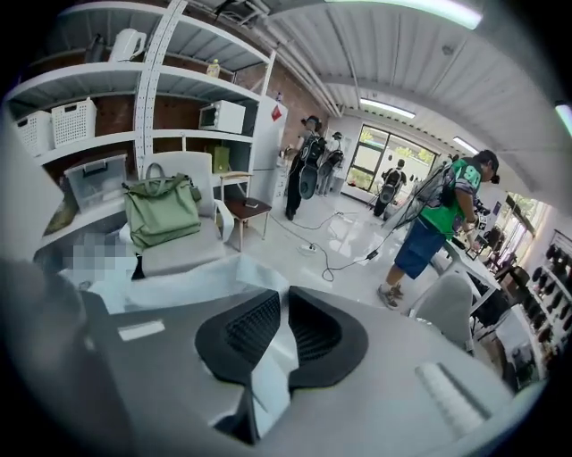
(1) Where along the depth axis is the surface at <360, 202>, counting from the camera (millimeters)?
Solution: 4359 mm
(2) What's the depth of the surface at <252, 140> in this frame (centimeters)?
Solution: 122.2 cm
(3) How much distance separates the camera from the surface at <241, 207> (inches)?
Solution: 48.2 in
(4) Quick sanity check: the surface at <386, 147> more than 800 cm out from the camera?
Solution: nope
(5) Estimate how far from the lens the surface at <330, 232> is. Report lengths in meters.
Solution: 2.039 m
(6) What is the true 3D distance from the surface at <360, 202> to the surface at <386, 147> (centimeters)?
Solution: 212.6 cm
